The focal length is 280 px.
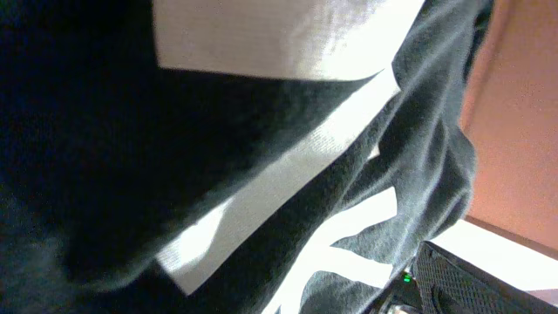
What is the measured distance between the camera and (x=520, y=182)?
0.76 metres

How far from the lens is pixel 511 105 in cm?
72.7

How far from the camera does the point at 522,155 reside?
2.429 feet

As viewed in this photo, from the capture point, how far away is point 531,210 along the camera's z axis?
76.0cm

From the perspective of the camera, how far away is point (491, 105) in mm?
751

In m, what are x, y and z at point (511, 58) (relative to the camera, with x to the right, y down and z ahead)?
(0.576, -0.246, 0.698)

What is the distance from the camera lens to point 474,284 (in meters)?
0.07

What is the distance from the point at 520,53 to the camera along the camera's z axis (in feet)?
2.25

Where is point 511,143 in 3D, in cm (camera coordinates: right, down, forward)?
(61.7, -3.7, 74.8)

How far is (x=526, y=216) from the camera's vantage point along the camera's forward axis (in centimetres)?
77.1

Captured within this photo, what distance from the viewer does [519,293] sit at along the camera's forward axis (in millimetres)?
61

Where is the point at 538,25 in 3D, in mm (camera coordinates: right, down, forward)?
(600, -306, 653)
